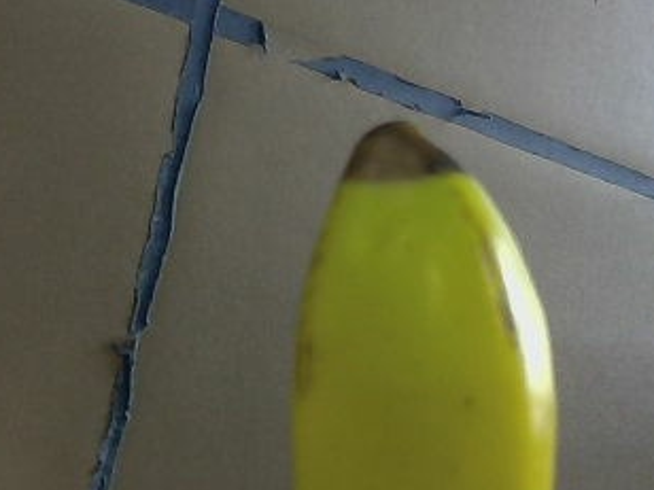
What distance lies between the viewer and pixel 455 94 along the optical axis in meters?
0.395

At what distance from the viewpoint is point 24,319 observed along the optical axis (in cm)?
28.9

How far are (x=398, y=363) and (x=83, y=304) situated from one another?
0.646 ft

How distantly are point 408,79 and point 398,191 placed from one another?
0.844 ft

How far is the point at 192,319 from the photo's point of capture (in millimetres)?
325

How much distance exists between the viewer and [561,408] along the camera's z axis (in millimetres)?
454

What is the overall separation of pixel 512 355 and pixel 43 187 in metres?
0.200

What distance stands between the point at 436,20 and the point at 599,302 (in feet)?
0.545

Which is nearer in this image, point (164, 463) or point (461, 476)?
point (461, 476)

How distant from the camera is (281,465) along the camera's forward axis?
1.161 ft

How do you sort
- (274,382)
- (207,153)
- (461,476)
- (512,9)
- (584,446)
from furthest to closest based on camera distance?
(584,446) → (512,9) → (274,382) → (207,153) → (461,476)

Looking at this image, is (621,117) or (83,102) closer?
(83,102)

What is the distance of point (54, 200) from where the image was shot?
29.1 centimetres

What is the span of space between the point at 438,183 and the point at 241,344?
21.9 cm

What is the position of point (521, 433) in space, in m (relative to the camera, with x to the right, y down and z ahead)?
(0.024, 0.023, 0.121)

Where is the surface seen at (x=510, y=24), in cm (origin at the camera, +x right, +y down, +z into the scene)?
(7.8, -9.4, 41.4)

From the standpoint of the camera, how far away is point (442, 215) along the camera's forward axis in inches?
4.95

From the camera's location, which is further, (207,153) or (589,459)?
(589,459)

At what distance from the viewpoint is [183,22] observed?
313 millimetres

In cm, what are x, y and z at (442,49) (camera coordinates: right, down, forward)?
(4.6, -7.8, 38.9)

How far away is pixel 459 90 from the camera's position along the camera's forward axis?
39.7cm

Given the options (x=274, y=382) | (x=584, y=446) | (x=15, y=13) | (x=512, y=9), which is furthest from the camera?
(x=584, y=446)

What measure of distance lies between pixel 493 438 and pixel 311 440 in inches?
0.91
